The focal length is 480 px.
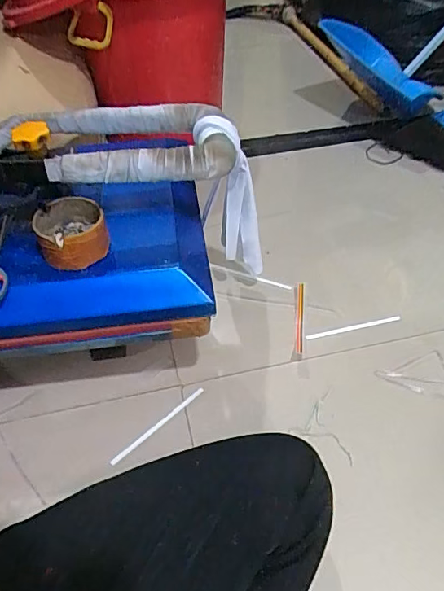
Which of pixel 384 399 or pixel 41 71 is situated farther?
pixel 41 71

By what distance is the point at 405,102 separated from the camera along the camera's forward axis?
1.10 meters

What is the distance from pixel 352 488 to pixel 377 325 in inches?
10.34

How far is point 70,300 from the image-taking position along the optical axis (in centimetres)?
56.7

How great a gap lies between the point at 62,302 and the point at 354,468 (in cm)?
40.8

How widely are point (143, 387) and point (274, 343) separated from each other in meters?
0.20

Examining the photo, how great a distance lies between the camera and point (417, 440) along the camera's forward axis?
24.17 inches

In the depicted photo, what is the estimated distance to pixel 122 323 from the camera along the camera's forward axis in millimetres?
575

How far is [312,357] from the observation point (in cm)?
70.7

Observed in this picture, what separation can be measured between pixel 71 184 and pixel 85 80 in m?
0.61

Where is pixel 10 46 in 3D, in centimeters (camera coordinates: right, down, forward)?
(-43.9, -51.7, 101.5)

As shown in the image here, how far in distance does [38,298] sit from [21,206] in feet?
0.45

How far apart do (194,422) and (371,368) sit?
264 millimetres

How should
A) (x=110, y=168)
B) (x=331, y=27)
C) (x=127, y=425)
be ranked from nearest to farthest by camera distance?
(x=110, y=168) → (x=127, y=425) → (x=331, y=27)

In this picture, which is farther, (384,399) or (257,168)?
(257,168)

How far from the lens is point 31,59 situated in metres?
0.99

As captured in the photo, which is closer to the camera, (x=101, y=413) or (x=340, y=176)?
(x=101, y=413)

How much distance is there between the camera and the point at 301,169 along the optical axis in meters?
1.03

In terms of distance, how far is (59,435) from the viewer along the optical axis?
0.64 m

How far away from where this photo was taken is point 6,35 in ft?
3.35

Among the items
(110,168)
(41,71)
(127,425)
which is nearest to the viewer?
(110,168)

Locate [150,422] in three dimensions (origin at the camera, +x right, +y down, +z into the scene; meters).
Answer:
(-0.097, 0.172, 0.650)

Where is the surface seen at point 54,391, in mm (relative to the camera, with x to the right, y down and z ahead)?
(-237, 136, 685)
